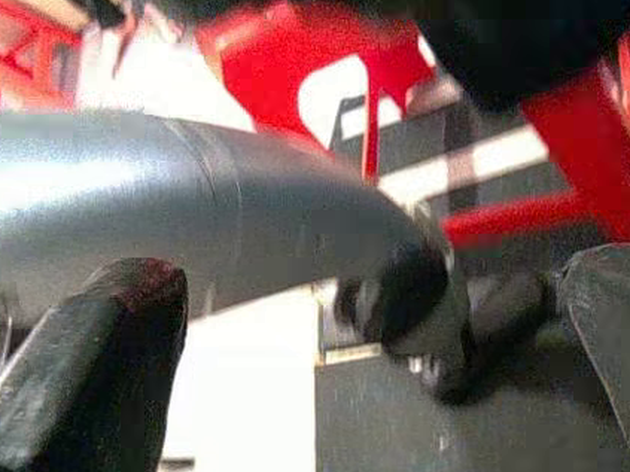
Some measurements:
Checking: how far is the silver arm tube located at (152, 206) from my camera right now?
22.9 centimetres.
